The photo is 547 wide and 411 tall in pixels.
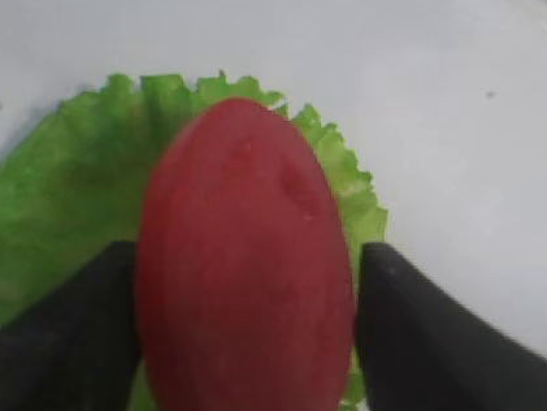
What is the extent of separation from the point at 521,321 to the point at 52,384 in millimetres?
170

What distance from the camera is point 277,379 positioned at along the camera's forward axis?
0.122m

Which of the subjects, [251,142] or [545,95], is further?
[545,95]

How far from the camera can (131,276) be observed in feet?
0.358

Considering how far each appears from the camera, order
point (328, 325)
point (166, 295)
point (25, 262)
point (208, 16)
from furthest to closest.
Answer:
point (208, 16) → point (25, 262) → point (328, 325) → point (166, 295)

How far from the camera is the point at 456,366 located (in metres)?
0.077

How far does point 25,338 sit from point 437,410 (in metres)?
0.052

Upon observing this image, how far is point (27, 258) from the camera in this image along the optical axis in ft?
0.549

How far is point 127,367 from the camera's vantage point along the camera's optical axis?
0.366 ft

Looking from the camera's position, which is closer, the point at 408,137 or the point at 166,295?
the point at 166,295

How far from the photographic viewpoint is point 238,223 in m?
0.116

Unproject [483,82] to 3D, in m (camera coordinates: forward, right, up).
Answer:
(0.207, 0.069, 0.040)

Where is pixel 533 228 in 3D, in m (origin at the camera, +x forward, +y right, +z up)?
(0.208, 0.083, -0.007)

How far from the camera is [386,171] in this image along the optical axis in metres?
0.202

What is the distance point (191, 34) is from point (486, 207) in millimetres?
109

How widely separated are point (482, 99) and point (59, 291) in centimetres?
15.7

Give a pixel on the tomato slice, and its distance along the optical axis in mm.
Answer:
(244, 284), 116 mm

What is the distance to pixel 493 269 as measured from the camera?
0.206 meters
